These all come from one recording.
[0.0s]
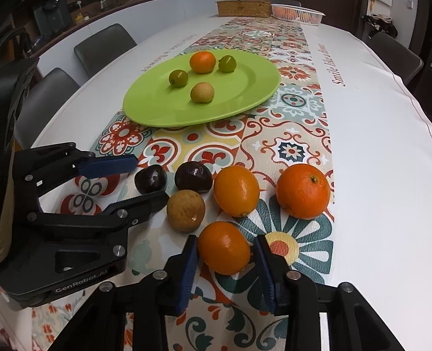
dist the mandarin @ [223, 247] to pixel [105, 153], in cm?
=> 18.8cm
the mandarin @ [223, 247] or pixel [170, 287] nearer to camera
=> pixel [170, 287]
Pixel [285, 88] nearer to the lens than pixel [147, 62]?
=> yes
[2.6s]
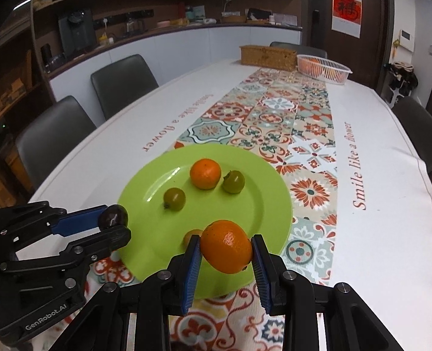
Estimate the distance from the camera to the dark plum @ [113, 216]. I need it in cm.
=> 13.2cm
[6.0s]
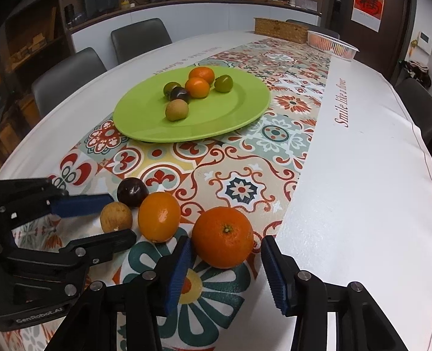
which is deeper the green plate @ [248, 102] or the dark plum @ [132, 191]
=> the green plate
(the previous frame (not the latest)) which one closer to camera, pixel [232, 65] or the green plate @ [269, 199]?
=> the green plate @ [269, 199]
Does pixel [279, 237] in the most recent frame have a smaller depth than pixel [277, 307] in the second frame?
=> no
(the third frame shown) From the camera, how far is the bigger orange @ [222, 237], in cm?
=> 10.4cm
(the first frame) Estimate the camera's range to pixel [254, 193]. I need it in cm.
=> 12.2cm
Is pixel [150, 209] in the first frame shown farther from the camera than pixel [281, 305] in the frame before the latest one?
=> yes
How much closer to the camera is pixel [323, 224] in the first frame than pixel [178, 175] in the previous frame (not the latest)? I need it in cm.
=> 14.5cm
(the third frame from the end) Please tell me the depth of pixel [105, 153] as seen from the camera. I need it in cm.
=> 20.2cm
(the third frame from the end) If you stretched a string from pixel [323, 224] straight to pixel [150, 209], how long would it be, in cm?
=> 13.2cm
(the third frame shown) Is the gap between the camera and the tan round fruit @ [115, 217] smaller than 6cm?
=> no
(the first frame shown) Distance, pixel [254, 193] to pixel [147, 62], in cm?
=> 42.4cm
